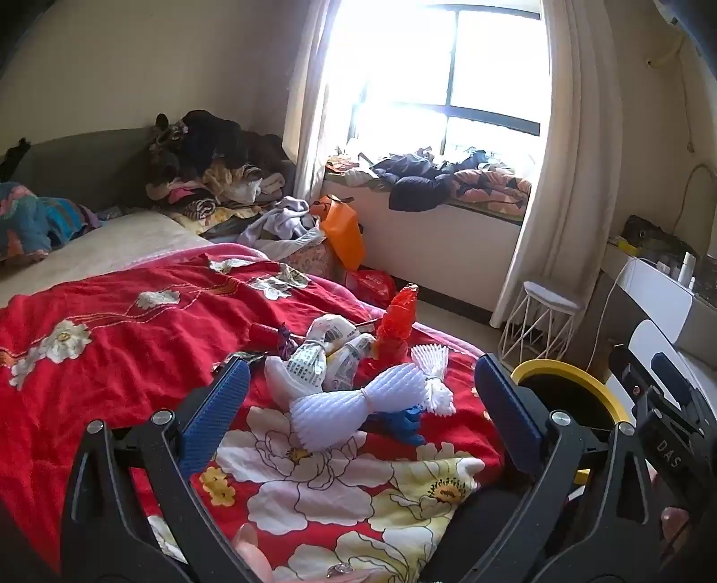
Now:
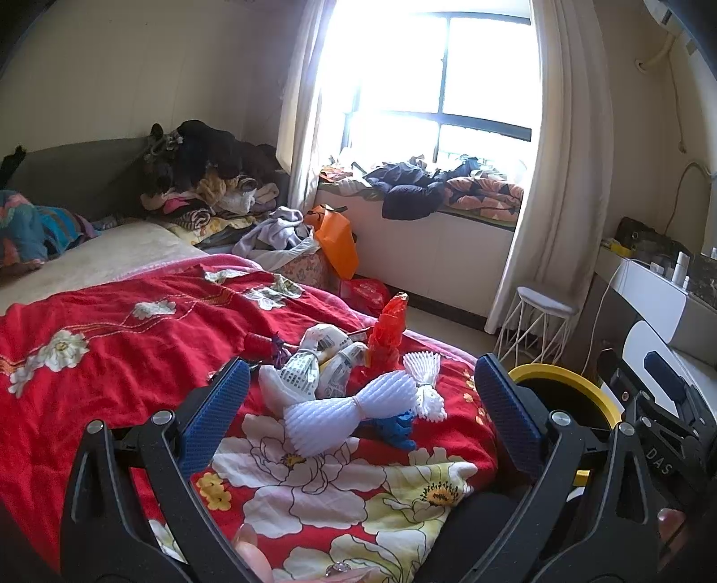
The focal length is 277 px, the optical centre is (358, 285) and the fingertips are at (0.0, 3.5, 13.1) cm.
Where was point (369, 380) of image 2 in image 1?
[377, 373]
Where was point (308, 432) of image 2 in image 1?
[315, 426]
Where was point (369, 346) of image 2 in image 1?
[377, 338]
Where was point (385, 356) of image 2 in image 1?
[394, 349]
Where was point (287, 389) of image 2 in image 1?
[293, 382]
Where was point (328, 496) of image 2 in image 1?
[334, 492]
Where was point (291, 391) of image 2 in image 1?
[297, 384]
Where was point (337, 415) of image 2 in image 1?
[345, 409]
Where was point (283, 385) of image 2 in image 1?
[290, 377]
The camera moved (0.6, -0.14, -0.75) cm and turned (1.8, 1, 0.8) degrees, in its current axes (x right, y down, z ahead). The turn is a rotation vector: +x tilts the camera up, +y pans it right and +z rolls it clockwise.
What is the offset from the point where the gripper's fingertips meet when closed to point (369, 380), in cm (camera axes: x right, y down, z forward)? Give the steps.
Match in image 1: (377, 373)
Lens distortion: small
Corrected for the turn = (377, 373) rotated by (-1.8, -1, -0.8) degrees = (374, 382)
Shift in x = 374 − 369 = 5 px, too small to triangulate
Depth by eye ≈ 36.6 cm
Right of the camera ≈ 1.5 cm
Down from the camera ≈ 13.2 cm
From the fingertips = (right, down, depth) − fingertips = (1.5, 13.2, 36.6) − (0.0, 3.5, 13.1) = (1.5, 9.7, 23.5) cm
Would the fingertips close on that exact spot? no
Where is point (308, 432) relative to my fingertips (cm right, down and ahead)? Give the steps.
Match in image 1: (315, 426)
Lens distortion: too large to triangulate
Depth by eye ≈ 24.1 cm
Right of the camera ≈ -4.9 cm
Down from the camera ≈ 14.5 cm
From the fingertips = (right, down, depth) − fingertips = (-4.9, 14.5, 24.1) − (0.0, 3.5, 13.1) = (-4.9, 11.0, 11.0) cm
Would the fingertips close on that exact spot? no
